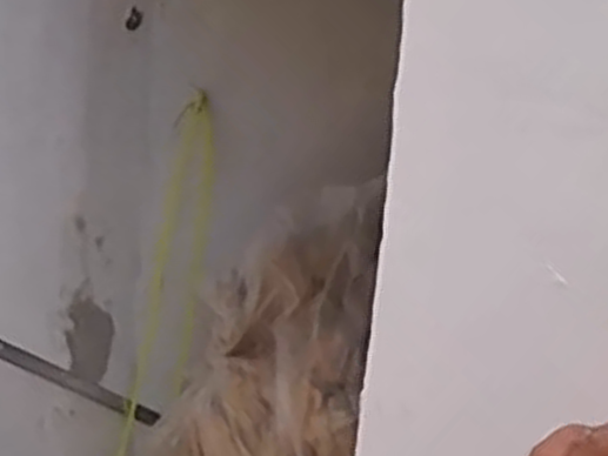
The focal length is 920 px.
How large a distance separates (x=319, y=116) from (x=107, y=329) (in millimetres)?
729

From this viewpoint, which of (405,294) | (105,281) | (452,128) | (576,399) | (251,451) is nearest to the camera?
(576,399)

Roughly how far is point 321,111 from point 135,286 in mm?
617

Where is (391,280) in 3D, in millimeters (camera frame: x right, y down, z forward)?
(59, 35, 617)

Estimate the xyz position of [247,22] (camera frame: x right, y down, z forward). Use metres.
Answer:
(-0.126, -0.463, 2.059)

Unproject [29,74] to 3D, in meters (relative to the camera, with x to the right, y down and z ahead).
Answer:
(-0.600, -0.342, 2.078)

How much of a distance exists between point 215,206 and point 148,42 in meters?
0.416

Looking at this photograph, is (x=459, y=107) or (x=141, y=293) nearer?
(x=459, y=107)

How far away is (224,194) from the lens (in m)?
2.208

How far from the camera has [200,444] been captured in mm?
2128

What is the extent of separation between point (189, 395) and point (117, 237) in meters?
0.408

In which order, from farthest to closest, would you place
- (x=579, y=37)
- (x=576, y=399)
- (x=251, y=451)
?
(x=251, y=451), (x=576, y=399), (x=579, y=37)

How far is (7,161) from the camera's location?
7.155ft

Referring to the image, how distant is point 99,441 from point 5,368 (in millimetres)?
317

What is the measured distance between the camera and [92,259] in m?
2.251

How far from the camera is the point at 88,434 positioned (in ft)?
7.869

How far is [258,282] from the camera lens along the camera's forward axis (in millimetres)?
2110

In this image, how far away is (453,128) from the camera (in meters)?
0.523

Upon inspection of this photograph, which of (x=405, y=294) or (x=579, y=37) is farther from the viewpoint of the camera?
(x=405, y=294)

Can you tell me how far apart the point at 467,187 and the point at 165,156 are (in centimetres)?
170.4

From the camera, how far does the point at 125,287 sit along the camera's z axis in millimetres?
2278

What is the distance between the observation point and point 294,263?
6.835 ft

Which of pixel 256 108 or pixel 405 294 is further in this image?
pixel 256 108
